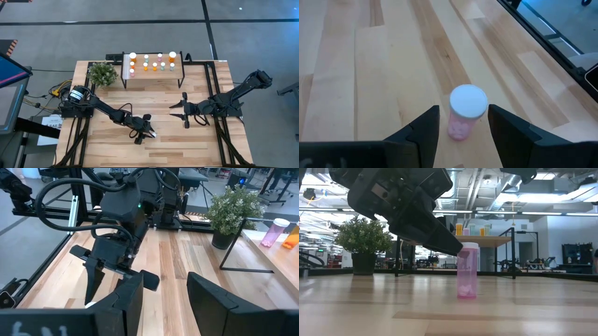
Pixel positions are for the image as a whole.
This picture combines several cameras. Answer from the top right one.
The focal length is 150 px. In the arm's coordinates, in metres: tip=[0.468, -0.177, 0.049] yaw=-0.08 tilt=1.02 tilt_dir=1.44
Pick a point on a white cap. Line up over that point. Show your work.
White cap: at (468, 101)
Where the gripper would land: (464, 111)
Gap right in the image ~ 0.002 m
Gap up in the image ~ 0.004 m
Image right, in the arm's axes = (cos(yaw), sin(yaw)) = (cos(-0.08), sin(-0.08)) = (0.997, -0.080)
Image up, in the arm's axes = (-sin(yaw), cos(yaw)) = (0.080, 0.997)
Move = gap right * image right + gap up * image up = 0.002 * (0.997, -0.080) + 0.004 * (0.080, 0.997) = (0.002, 0.004) m
Goal = tip + move = (0.468, -0.177) + (0.002, 0.004) = (0.470, -0.173) m
Length of the move = sqrt(0.002**2 + 0.004**2) = 0.004 m
Already lined up (within 0.02 m)? 0.004 < 0.02, so yes
